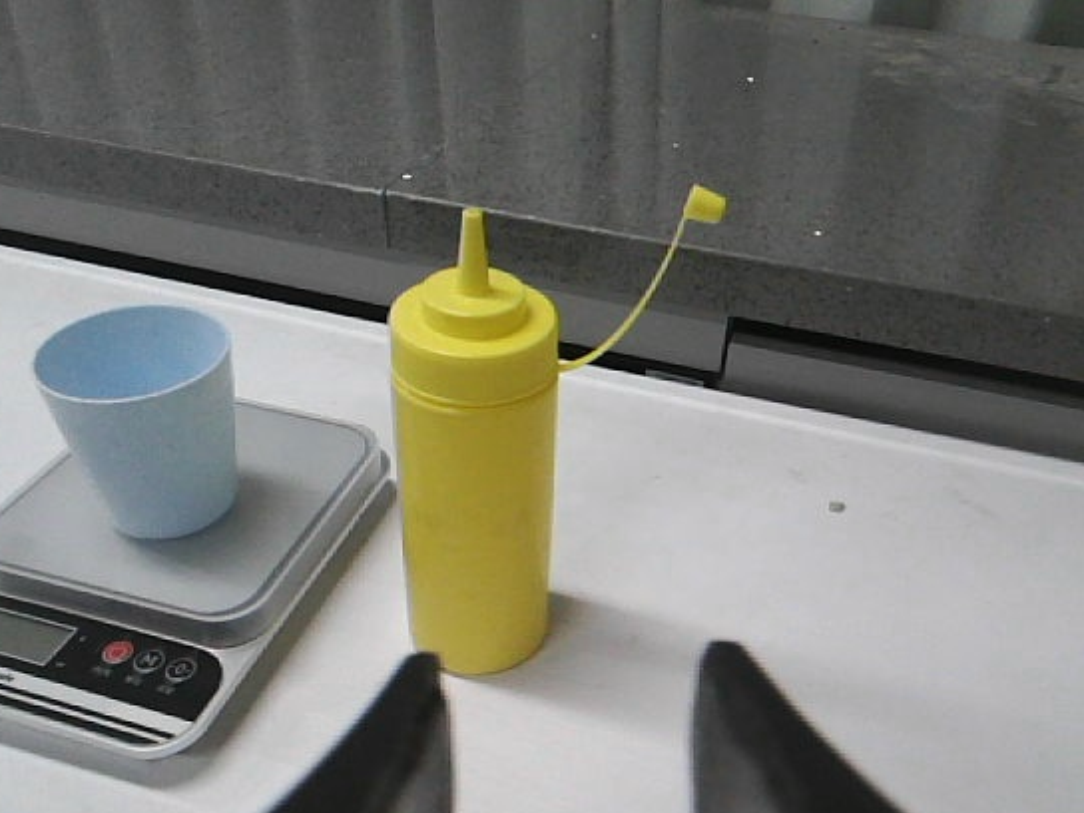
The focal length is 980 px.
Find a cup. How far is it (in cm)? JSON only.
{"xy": [152, 455], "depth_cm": 39.4}
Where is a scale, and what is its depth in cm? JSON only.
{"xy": [86, 634], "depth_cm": 41.1}
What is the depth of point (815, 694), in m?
0.43
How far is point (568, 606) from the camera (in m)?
0.46
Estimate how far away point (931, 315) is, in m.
0.54
